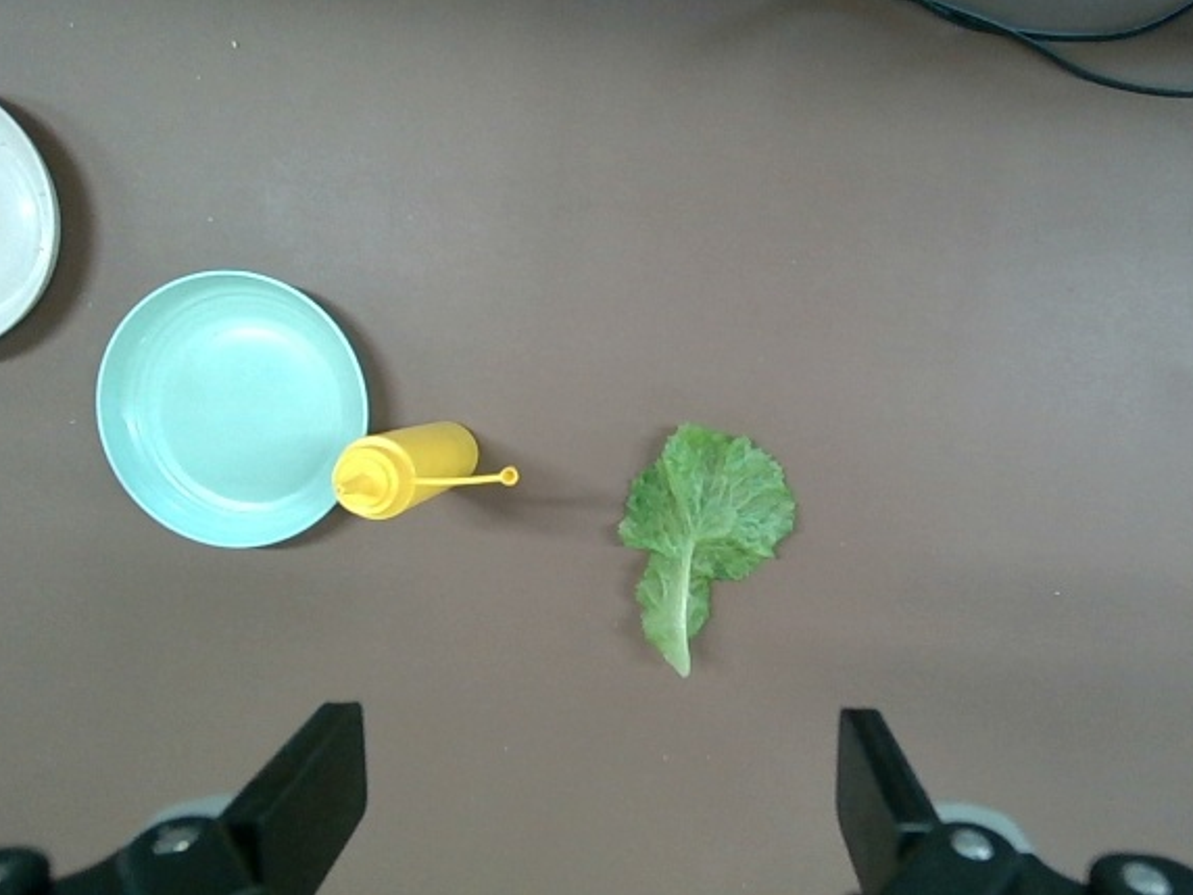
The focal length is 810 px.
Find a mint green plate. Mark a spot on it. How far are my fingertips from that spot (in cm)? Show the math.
Where the fingertips would meet: at (609, 727), depth ≈ 16.4 cm
Mint green plate: at (230, 409), depth ≈ 59.0 cm
Ahead = object depth - fingertip depth = 59.0 - 16.4 = 42.6 cm
Right of the fingertips ≈ -30.7 cm
Down from the fingertips ≈ -7.7 cm
Total distance = √(ahead² + right² + down²) = √(42.6² + (-30.7)² + (-7.7)²) = 53.1 cm
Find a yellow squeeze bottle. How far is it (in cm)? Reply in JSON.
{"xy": [403, 472], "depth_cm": 45.3}
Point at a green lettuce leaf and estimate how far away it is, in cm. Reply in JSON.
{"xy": [703, 516], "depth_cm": 57.5}
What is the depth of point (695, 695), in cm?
60.7
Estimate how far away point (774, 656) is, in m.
0.602
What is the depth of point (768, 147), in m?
0.570
